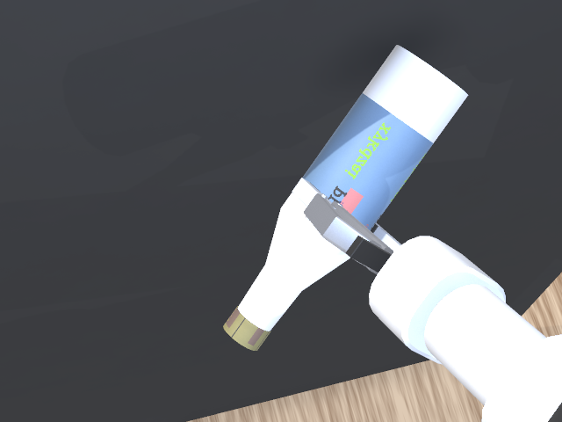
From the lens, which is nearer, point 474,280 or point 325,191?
point 474,280

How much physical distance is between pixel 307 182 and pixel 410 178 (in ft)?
0.93

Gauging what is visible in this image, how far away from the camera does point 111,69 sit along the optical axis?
0.66 m

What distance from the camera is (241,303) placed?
0.74m

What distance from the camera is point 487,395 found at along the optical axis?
55.5 centimetres

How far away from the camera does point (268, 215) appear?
959mm

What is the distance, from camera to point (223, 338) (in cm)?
130.4

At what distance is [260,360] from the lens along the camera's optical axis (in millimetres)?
1460

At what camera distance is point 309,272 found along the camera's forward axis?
71.8cm

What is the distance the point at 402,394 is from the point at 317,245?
3.612ft

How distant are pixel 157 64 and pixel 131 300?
458mm

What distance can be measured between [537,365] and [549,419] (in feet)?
0.10

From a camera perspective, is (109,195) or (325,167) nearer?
(325,167)

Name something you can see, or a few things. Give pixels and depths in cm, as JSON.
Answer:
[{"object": "bottle", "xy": [350, 181], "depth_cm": 69.7}]

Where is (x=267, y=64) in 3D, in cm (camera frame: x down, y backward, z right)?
(-9.8, -70.1, -0.9)

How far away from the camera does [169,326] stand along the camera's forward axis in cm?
119.8

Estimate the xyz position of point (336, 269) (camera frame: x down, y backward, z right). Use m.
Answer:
(0.065, -1.165, 0.062)

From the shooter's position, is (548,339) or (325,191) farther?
(325,191)
